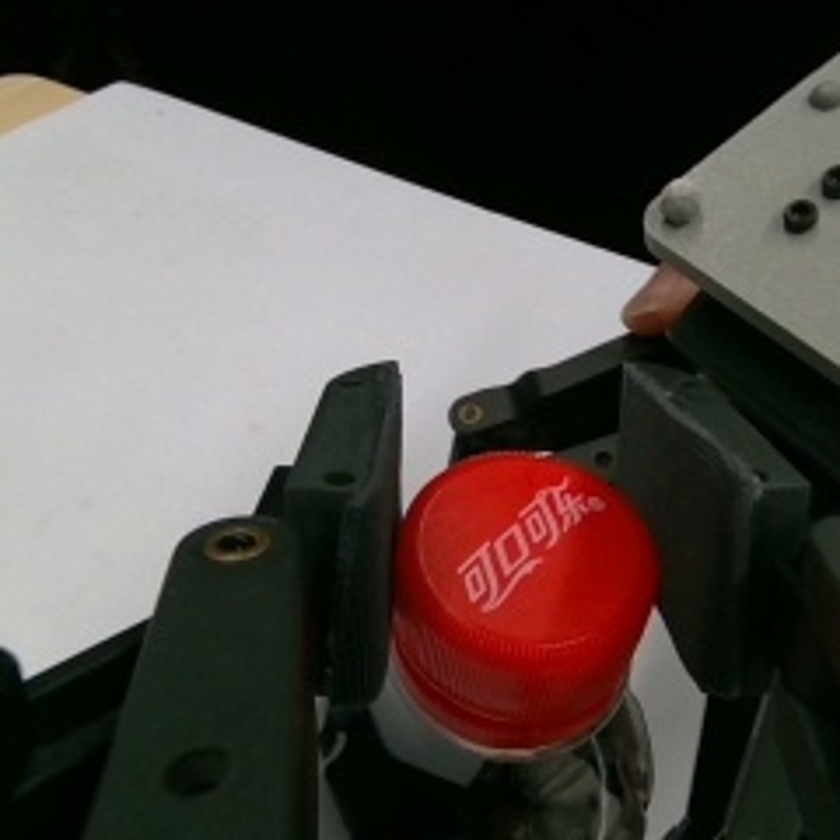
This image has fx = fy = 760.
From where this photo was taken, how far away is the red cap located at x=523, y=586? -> 3.6 in
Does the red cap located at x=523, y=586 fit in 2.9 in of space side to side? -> Yes
